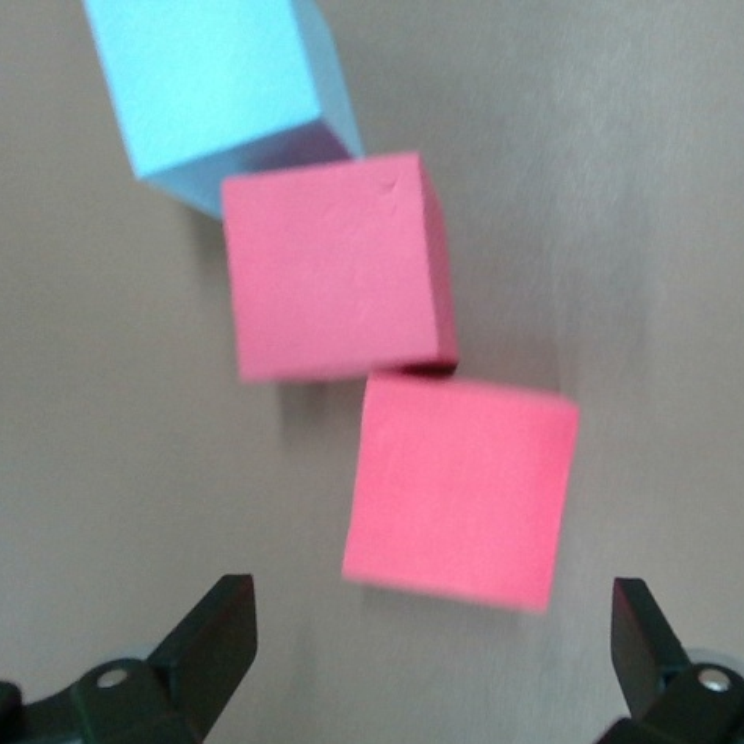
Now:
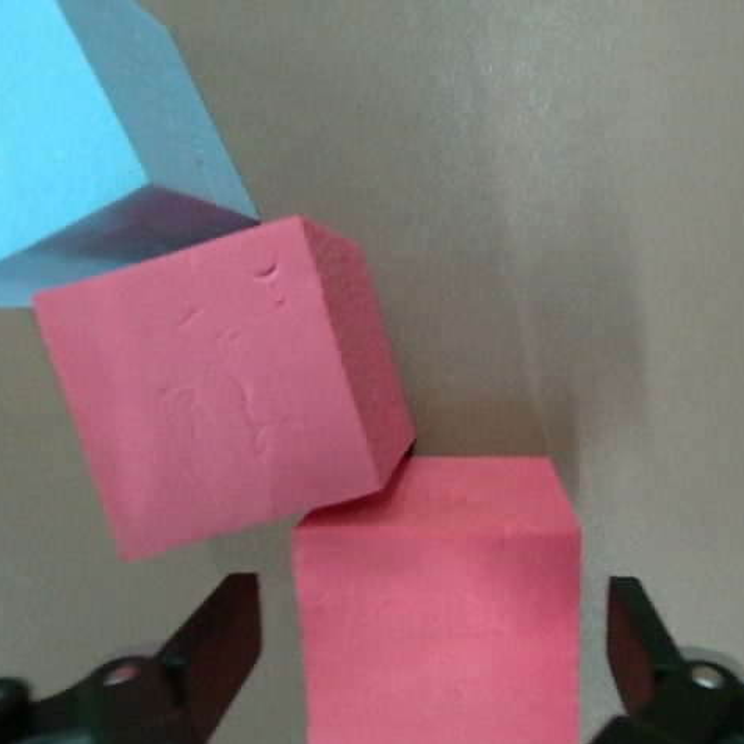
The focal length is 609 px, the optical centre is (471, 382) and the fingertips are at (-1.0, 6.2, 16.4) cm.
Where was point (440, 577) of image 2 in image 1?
[470, 433]
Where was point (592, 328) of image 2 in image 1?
[611, 298]
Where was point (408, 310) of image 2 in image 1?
[469, 262]
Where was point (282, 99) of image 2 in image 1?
[404, 92]
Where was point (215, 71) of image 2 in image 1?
[358, 66]
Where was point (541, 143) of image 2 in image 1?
[592, 153]
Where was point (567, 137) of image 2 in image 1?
[613, 151]
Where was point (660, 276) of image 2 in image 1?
[670, 266]
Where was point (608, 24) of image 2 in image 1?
[656, 74]
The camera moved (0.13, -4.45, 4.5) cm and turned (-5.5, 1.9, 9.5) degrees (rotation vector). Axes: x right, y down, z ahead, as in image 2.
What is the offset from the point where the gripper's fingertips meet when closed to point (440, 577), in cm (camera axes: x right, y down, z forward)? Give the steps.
Match in image 1: (470, 433)
Lens distortion: small
Corrected for the turn = (470, 433) rotated by (5.5, -1.9, -9.5) degrees = (453, 376)
Disparity in y = 376 - 577 = -201 px
Pixels from centre = 376 - 382 = -6 px
Depth = (focal length * move down - pixels from centre * move ahead) / disparity = (609 * (-4.45) - (-6) * 4.5) / (-201) = (-2710.05 - (-27)) / (-201) = -2683.05 / (-201) = 13.3 cm
Right of the camera = (x - centre x) * depth / focal length = (440 - 471) * 13.3 / 609 = -0.7 cm
Down from the camera = (y - centre y) * depth / focal length = (577 - 382) * 13.3 / 609 = 4.3 cm
Offset = (right, down, depth) - fingertips = (-0.7, 4.3, 13.3) - (-1.0, 6.2, 16.4) = (0.3, -1.9, -3.1) cm
Would closing now pinch that exact spot? no
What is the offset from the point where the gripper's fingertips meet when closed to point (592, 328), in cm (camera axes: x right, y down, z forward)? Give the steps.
Match in image 1: (611, 298)
Lens distortion: small
Corrected for the turn = (611, 298) rotated by (5.5, -1.9, -9.5) degrees = (572, 218)
Disparity in y = 218 - 328 = -110 px
Pixels from centre = 218 - 382 = -164 px
Depth = (focal length * move down - pixels from centre * move ahead) / disparity = (609 * (-4.45) - (-164) * 4.5) / (-110) = (-2710.05 - (-738)) / (-110) = -1972.05 / (-110) = 17.9 cm
Right of the camera = (x - centre x) * depth / focal length = (592 - 471) * 17.9 / 609 = 3.6 cm
Down from the camera = (y - centre y) * depth / focal length = (328 - 382) * 17.9 / 609 = -1.6 cm
Offset = (right, down, depth) - fingertips = (3.6, -1.6, 17.9) - (-1.0, 6.2, 16.4) = (4.6, -7.8, 1.5) cm
Would closing now pinch that exact spot? no
